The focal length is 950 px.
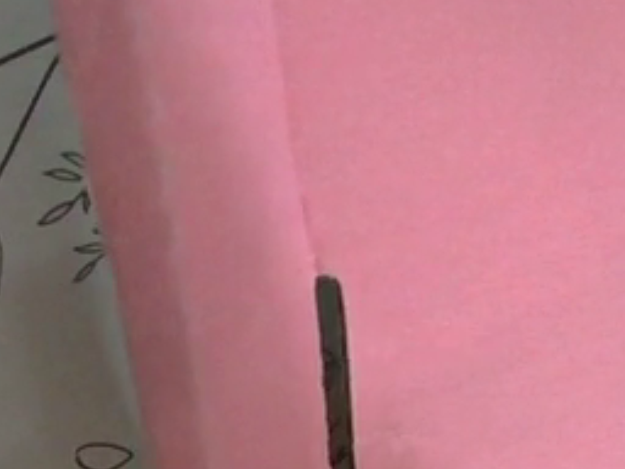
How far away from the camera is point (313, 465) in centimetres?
9.5

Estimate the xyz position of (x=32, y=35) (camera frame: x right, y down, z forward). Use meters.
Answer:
(-0.028, -0.020, 0.096)

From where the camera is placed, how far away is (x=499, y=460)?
0.377 ft

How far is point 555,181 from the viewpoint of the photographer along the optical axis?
0.384ft

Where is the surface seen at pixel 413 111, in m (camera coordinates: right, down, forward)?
(0.011, -0.013, 0.108)

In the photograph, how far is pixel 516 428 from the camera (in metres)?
0.116

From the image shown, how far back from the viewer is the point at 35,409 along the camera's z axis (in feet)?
0.320

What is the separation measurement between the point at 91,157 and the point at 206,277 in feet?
0.057

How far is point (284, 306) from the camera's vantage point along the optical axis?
9.6 cm

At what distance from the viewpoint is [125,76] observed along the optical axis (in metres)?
0.090

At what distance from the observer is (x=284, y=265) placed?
0.098 metres

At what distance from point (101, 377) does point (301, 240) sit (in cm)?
2.6

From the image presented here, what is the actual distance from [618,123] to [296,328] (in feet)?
0.170

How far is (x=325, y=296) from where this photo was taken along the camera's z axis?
103mm

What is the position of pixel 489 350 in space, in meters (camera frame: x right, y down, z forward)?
(0.021, 0.014, 0.114)

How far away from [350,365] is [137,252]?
0.028 metres

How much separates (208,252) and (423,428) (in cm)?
3.6
